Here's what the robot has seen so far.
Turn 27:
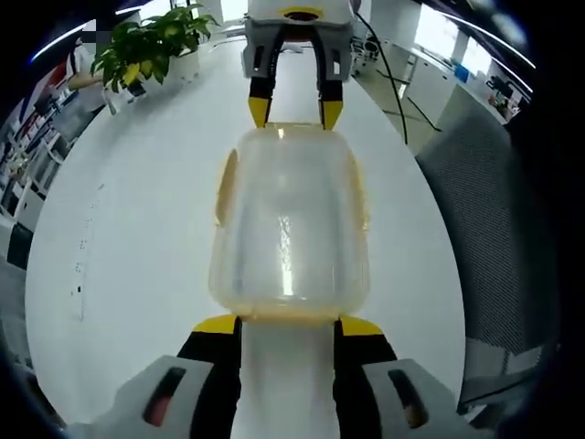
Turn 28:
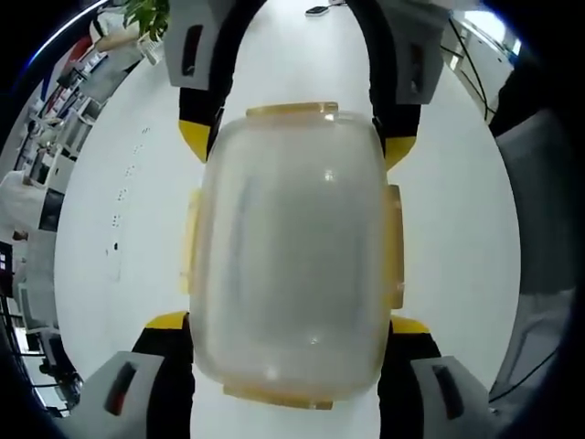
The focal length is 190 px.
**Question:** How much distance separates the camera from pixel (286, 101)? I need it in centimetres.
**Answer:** It's roughly 20.1 cm from the lens.

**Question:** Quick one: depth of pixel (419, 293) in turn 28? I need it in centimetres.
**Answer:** Looks like 13.6 cm.

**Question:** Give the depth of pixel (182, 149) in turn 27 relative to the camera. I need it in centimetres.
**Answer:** Roughly 27.6 cm from the viewpoint.

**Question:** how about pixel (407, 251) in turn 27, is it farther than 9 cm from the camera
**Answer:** yes

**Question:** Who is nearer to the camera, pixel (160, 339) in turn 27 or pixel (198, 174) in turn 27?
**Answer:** Pixel (160, 339) in turn 27 is nearer.

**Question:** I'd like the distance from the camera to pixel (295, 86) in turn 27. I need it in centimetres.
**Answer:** The depth is 37.6 cm.

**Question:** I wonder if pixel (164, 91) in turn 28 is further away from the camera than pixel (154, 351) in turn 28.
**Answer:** yes

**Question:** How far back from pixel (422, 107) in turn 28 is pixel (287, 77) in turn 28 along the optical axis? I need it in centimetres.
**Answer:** 3.9 cm.

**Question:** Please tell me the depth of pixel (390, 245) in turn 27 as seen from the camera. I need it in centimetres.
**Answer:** 20.6 cm.

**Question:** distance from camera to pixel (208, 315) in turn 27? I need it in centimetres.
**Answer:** Approximately 17.1 cm.

